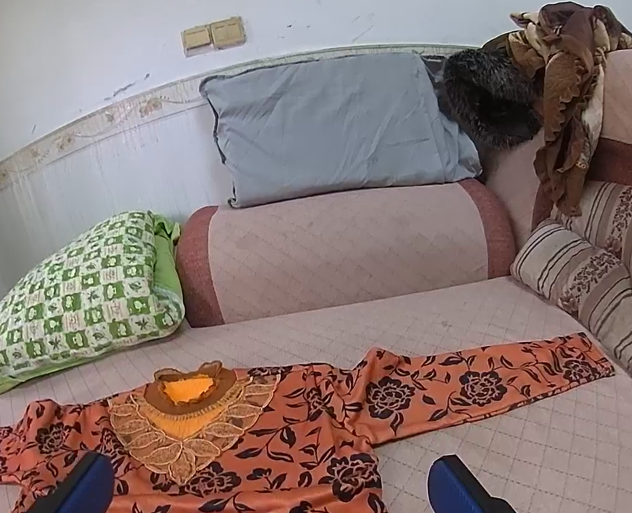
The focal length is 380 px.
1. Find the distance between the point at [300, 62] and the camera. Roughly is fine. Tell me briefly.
About 86 centimeters from the camera.
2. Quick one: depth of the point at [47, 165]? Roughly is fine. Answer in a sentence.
I'd estimate 94 centimeters.
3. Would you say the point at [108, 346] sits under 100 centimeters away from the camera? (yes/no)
Yes
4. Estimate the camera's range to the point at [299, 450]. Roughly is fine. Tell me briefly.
39 centimeters or so.
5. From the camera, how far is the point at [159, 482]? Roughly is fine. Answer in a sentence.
Its depth is about 35 centimeters.
